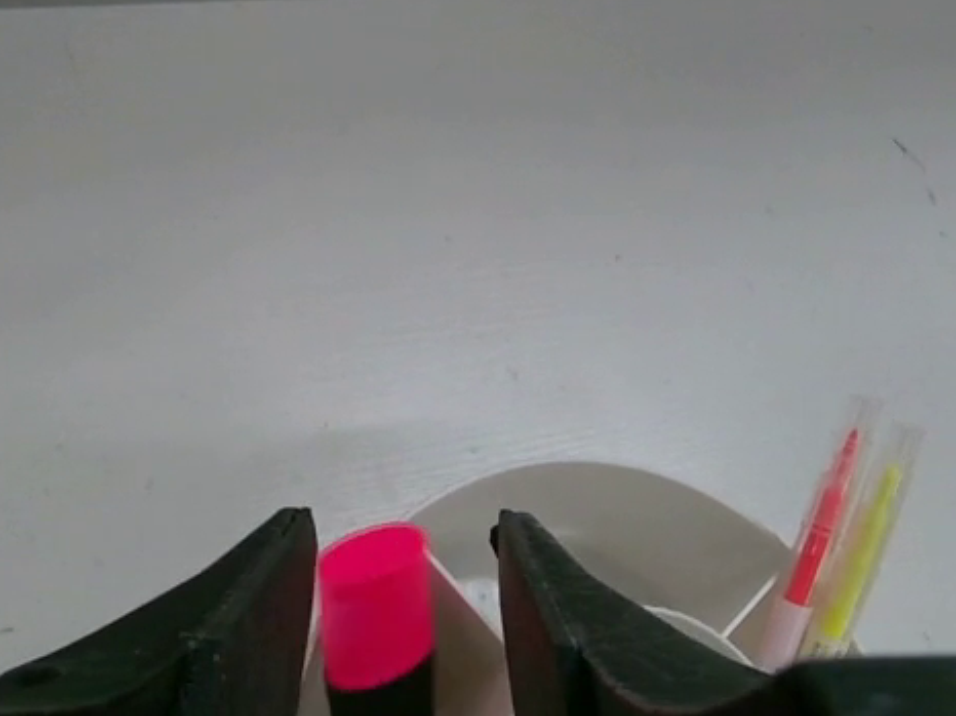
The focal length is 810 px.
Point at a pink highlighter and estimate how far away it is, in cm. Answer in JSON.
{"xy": [374, 575], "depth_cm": 17.0}
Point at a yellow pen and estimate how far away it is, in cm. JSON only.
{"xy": [874, 518], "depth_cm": 19.2}
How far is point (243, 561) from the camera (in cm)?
11.4
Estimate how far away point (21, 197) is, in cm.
31.7
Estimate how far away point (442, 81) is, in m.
0.376
